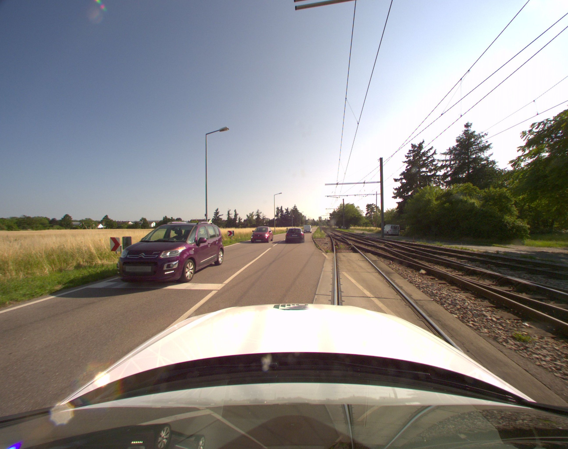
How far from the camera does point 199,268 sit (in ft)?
21.2

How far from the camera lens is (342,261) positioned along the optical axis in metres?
9.22

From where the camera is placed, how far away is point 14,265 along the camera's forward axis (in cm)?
602

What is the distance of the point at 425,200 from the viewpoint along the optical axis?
26.6 metres

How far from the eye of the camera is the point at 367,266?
807 centimetres

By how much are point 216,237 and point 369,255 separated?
7.39 meters

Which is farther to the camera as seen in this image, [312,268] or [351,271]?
[312,268]

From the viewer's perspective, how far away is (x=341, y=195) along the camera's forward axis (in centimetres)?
2947

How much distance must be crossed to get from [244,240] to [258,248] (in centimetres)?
860

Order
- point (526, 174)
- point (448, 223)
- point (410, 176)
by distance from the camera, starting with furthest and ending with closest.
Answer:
point (410, 176) → point (448, 223) → point (526, 174)

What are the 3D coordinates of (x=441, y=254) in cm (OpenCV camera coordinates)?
(863, 175, 1198)

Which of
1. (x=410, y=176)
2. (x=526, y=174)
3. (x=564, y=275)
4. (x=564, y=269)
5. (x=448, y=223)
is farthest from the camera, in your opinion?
(x=410, y=176)

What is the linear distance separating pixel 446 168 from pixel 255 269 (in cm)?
5176

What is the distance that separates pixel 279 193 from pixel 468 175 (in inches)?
1468

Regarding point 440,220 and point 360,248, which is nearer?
point 360,248

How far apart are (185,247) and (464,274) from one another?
9221 mm

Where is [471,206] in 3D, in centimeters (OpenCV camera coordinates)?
(1876, -169, 2174)

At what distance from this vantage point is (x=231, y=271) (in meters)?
7.07

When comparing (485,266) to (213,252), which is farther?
(485,266)

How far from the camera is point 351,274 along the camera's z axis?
6.62 metres

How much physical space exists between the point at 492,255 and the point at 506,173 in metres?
35.1

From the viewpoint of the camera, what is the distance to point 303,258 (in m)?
9.85

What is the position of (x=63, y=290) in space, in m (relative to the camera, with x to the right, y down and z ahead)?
(-5.08, 1.50, 4.79)
